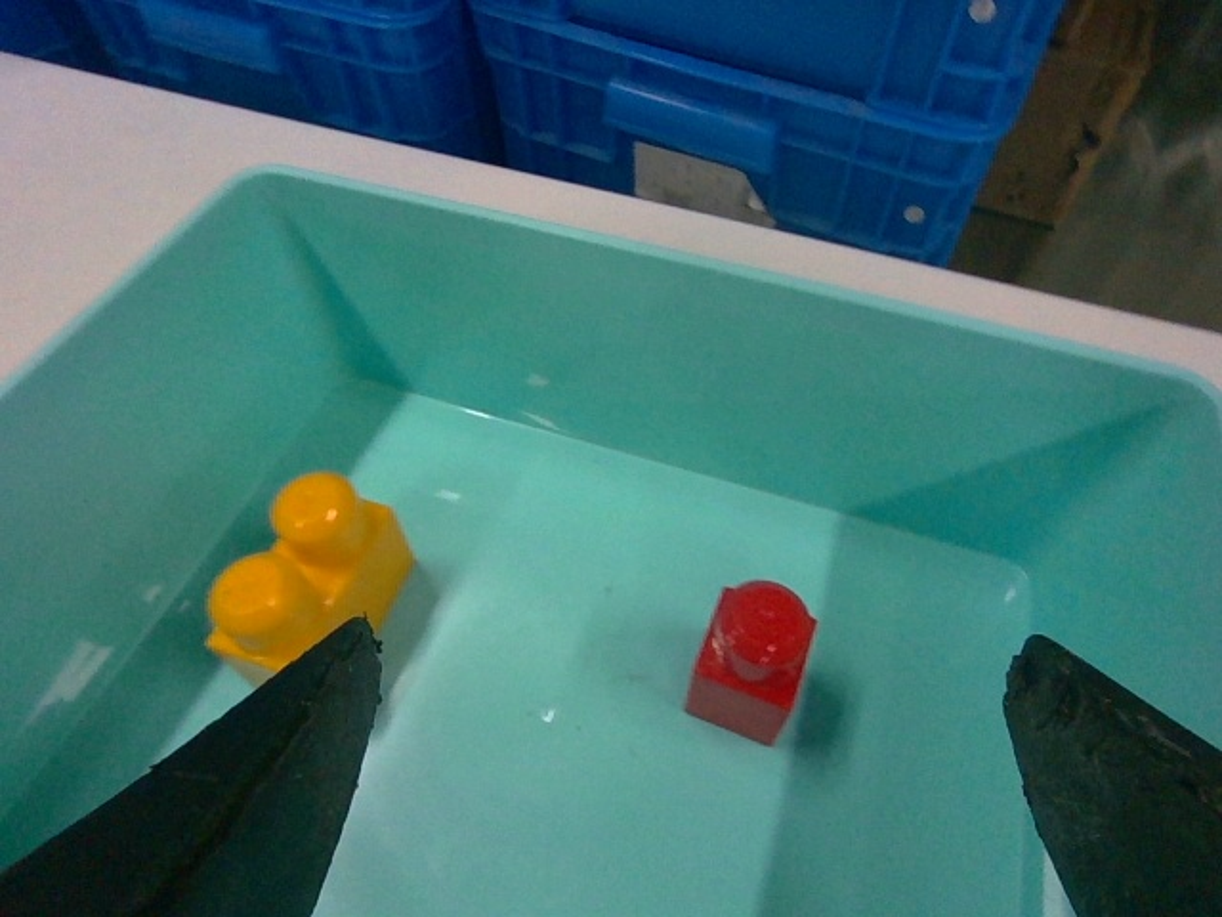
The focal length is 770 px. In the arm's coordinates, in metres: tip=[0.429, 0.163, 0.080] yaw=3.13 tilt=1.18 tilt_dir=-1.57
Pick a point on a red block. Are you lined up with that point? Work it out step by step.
Red block: at (749, 669)
Where the gripper would land if lowered straight down: (663, 887)
Error right in the image ~ 0.023 m
Error up in the image ~ 0.046 m
Image right, in the arm's axes = (cos(yaw), sin(yaw)) = (cos(3.13), sin(3.13)) = (-1.000, 0.012)
Image up, in the arm's axes = (-sin(yaw), cos(yaw)) = (-0.012, -1.000)
Move = error right * image right + error up * image up = 0.023 * (-1.000, 0.012) + 0.046 * (-0.012, -1.000) = (-0.024, -0.046) m
New position = tip + move = (0.429, 0.163) + (-0.024, -0.046) = (0.405, 0.117) m
Length of the move = sqrt((-0.024)**2 + (-0.046)**2) = 0.052 m
Lined up (within 0.02 m)? 0.052 >= 0.02, so no
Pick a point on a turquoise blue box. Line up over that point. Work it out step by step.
Turquoise blue box: at (608, 430)
Where the gripper would land if lowered straight down: (663, 887)
Error right in the image ~ -0.020 m
Error up in the image ~ 0.163 m
Image right, in the arm's axes = (cos(yaw), sin(yaw)) = (cos(3.13), sin(3.13)) = (-1.000, 0.012)
Image up, in the arm's axes = (-sin(yaw), cos(yaw)) = (-0.012, -1.000)
Move = error right * image right + error up * image up = -0.020 * (-1.000, 0.012) + 0.163 * (-0.012, -1.000) = (0.018, -0.163) m
New position = tip + move = (0.429, 0.163) + (0.018, -0.163) = (0.447, 0.000) m
Length of the move = sqrt(0.018**2 + (-0.163)**2) = 0.164 m
Lined up before moving (within 0.02 m)? 0.164 >= 0.02, so no
